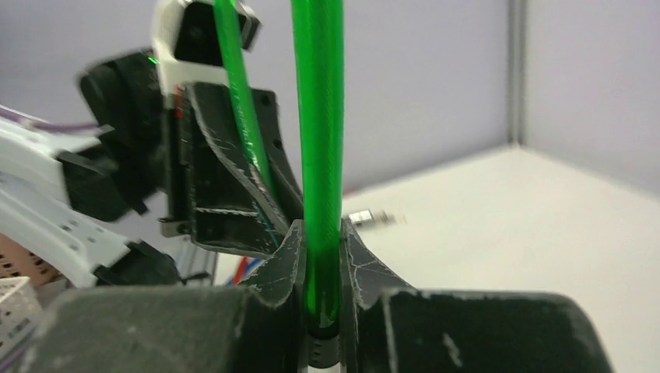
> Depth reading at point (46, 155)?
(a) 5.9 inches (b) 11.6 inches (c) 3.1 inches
(b)
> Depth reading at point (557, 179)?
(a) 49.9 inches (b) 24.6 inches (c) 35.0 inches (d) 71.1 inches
(b)
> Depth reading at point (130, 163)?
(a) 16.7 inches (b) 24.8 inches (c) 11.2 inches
(c)
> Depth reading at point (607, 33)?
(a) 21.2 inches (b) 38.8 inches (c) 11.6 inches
(a)
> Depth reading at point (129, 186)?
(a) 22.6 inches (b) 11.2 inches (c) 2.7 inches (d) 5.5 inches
(b)
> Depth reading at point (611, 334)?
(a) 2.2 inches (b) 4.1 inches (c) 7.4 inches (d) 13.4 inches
(d)
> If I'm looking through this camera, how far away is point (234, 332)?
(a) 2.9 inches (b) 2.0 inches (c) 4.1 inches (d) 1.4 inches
(d)
